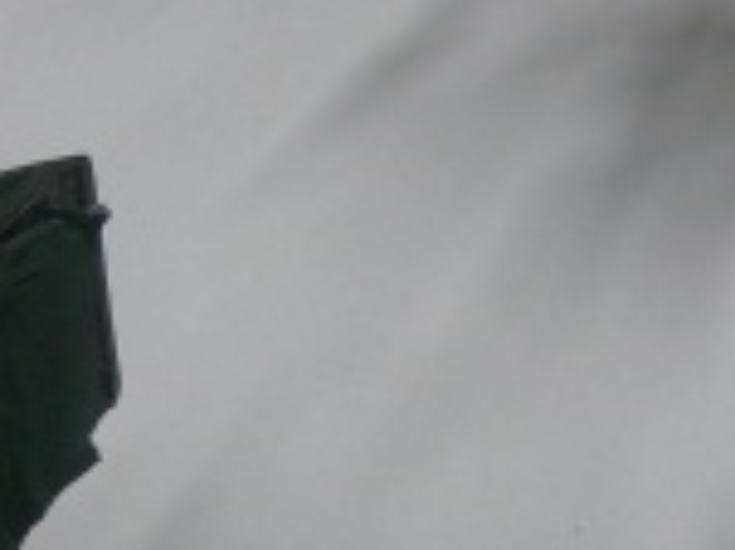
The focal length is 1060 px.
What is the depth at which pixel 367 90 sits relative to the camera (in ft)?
1.046

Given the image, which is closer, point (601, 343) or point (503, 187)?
point (601, 343)

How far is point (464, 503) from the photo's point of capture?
20.5cm

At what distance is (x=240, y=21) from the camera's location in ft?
1.173

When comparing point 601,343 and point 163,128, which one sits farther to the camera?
point 163,128

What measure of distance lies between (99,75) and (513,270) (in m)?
0.155

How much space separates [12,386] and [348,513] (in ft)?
0.438

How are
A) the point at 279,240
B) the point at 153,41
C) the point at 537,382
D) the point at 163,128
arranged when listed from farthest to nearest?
the point at 153,41 → the point at 163,128 → the point at 279,240 → the point at 537,382

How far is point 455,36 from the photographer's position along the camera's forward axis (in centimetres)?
34.2

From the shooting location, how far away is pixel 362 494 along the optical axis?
20.9 cm

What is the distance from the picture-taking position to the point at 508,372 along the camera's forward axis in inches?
8.98

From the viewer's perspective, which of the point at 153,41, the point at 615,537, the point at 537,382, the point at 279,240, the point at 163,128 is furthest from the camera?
the point at 153,41

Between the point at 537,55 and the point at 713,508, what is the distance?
0.569ft

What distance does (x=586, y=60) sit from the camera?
0.325m

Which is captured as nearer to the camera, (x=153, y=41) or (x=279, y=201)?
(x=279, y=201)

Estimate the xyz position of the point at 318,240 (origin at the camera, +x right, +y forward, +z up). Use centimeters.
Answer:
(-1.1, 26.7, 0.9)

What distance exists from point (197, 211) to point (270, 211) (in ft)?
0.061

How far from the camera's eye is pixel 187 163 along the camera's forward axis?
11.68 inches

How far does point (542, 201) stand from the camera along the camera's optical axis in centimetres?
27.2

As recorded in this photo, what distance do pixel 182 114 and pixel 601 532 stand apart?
7.10 inches

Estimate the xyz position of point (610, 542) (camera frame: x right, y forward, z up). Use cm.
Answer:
(4.5, 19.5, -4.9)

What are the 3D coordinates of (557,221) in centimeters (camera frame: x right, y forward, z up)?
(4.9, 26.6, 1.4)

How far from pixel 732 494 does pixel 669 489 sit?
0.48 inches
